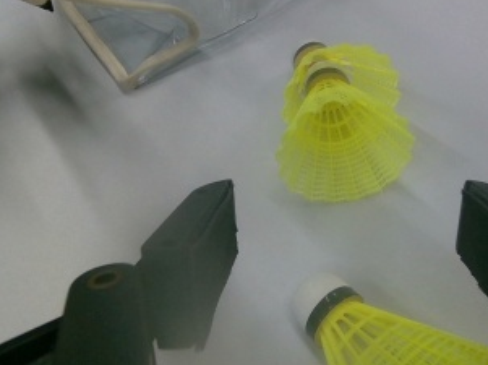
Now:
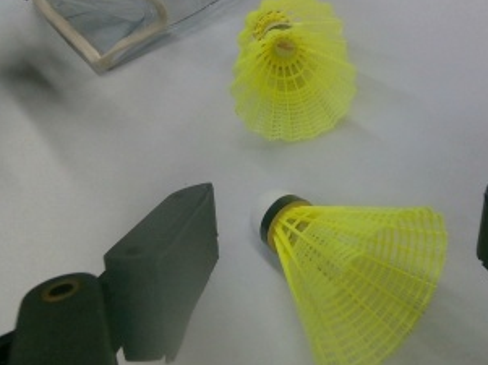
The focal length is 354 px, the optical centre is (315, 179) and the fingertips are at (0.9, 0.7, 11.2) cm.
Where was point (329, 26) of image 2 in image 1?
[385, 76]
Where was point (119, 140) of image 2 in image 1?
[146, 176]
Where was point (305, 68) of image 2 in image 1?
[352, 117]
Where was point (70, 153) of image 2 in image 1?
[95, 186]
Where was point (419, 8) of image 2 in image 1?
[475, 47]
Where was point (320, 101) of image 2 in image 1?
[367, 158]
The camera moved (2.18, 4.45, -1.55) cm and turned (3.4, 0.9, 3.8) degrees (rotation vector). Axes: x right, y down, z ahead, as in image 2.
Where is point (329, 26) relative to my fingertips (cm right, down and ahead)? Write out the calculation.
Same point in image 1: (385, 76)
Lens distortion: small
Corrected for the turn = (385, 76) rotated by (-3.4, -0.9, -3.8) degrees = (372, 95)
Disparity in y = 95 - 26 = 69 px
Pixels from centre = 95 - 179 = -84 px
Depth = (focal length * move down - pixels from centre * move ahead) / disparity = (354 * 4.45 - (-84) * (-1.55)) / 69 = (1575.3 - 130.2) / 69 = 1445.1 / 69 = 20.9 cm
Right of the camera = (x - centre x) * depth / focal length = (329 - 315) * 20.9 / 354 = 0.8 cm
Down from the camera = (y - centre y) * depth / focal length = (26 - 179) * 20.9 / 354 = -9.0 cm
From the fingertips = (right, down, depth) - fingertips = (0.8, -9.0, 20.9) - (0.9, 0.7, 11.2) = (-0.1, -9.7, 9.7) cm
Between the fingers? no
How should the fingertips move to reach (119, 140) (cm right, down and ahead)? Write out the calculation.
Same point in image 1: (146, 176)
Lens distortion: small
Corrected for the turn = (146, 176) rotated by (-3.4, -0.9, -3.8) degrees = (140, 209)
Disparity in y = 209 - 140 = 69 px
Pixels from centre = 209 - 179 = 30 px
Depth = (focal length * move down - pixels from centre * move ahead) / disparity = (354 * 4.45 - 30 * (-1.55)) / 69 = (1575.3 - (-46.5)) / 69 = 1621.8 / 69 = 23.5 cm
Right of the camera = (x - centre x) * depth / focal length = (119 - 315) * 23.5 / 354 = -13.0 cm
Down from the camera = (y - centre y) * depth / focal length = (140 - 179) * 23.5 / 354 = -2.6 cm
From the fingertips = (right, down, depth) - fingertips = (-13.0, -2.6, 23.5) - (0.9, 0.7, 11.2) = (-13.9, -3.3, 12.3) cm
Between the fingers? no
